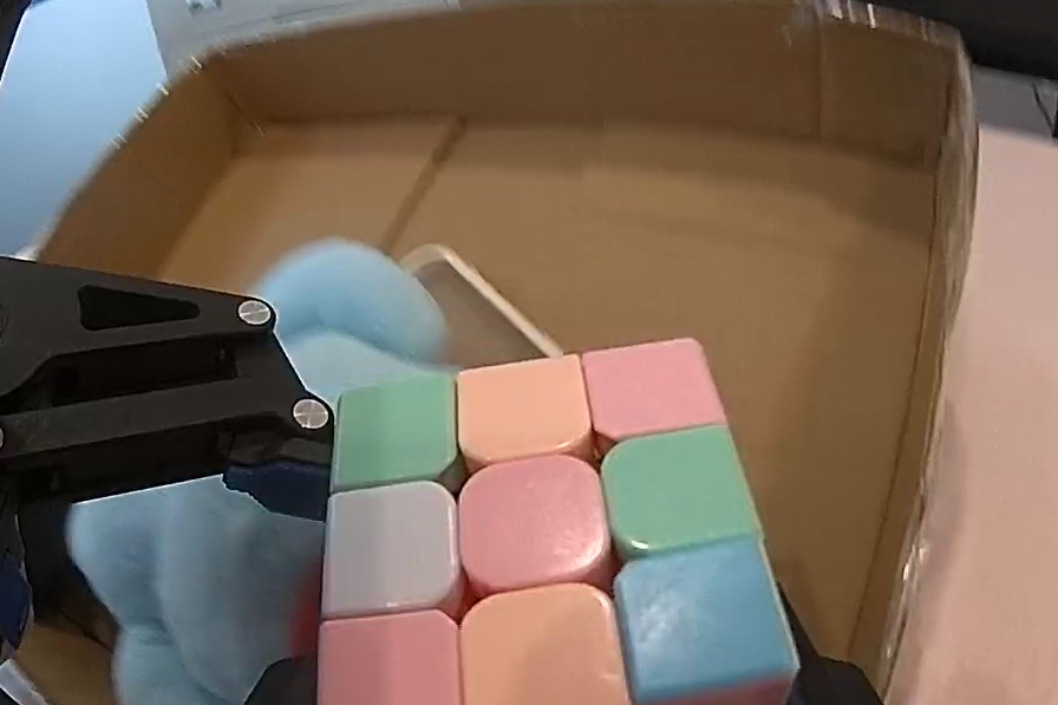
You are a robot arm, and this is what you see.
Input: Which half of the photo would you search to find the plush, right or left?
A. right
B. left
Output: B
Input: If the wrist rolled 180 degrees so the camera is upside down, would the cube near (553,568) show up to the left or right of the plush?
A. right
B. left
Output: B
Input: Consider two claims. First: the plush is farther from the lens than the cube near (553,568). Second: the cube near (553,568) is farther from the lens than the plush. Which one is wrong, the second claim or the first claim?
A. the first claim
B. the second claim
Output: B
